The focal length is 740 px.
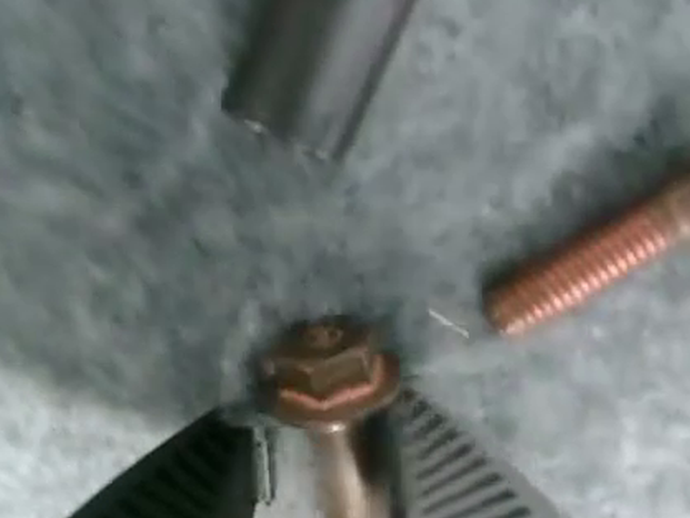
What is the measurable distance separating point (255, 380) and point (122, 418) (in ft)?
0.069

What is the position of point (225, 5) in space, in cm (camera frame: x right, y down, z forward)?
(-1.6, -3.3, 9.9)

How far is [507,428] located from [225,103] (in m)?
0.067

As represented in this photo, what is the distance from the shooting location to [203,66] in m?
0.100

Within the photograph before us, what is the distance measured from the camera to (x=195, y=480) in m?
0.104

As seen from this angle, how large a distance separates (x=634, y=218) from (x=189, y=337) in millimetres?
67

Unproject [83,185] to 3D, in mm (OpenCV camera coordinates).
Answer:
(-36, -10, 102)

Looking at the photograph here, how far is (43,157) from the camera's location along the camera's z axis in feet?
0.328

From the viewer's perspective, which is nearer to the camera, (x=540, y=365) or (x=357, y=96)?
(x=357, y=96)

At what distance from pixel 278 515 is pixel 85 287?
0.049 m

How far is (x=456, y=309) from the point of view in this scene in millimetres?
114

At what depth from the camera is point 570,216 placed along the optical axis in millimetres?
112

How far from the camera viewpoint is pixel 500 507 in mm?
97

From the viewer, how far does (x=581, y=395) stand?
0.119 m

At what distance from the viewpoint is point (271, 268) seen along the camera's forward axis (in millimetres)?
108
